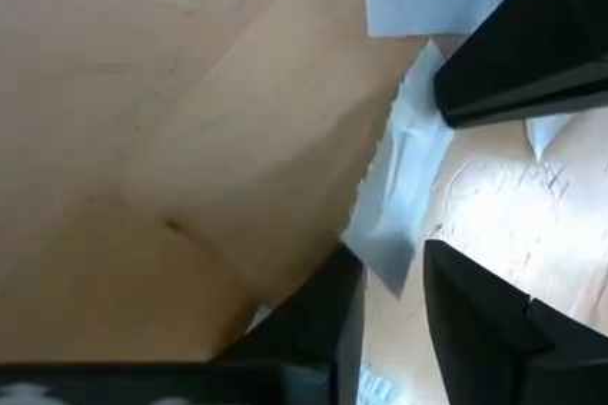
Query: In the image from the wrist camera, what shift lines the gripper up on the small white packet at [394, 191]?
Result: Go 0.002 m left and 0.016 m up.
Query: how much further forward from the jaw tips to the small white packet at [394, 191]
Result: Close to 0.009 m.
